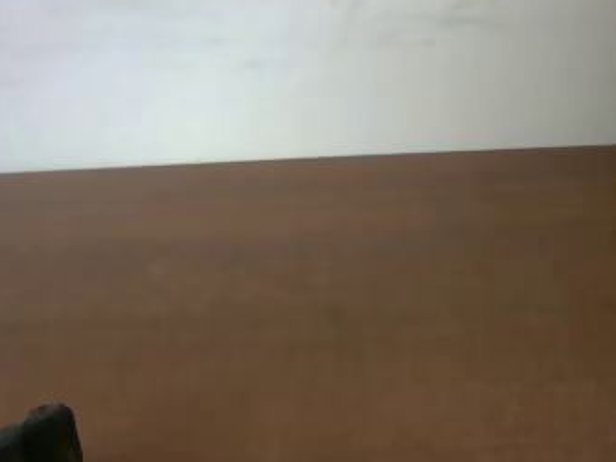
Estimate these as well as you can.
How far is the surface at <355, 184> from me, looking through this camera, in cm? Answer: Roughly 56.6 centimeters
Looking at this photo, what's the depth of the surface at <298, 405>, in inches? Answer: Roughly 13.1 inches
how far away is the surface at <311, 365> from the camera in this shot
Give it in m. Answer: Roughly 0.359 meters
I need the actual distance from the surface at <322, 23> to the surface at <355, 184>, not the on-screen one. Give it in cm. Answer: Roughly 15.6 centimeters
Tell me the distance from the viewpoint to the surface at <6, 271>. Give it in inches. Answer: Roughly 19.2 inches
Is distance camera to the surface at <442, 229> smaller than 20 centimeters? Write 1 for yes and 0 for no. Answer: 0
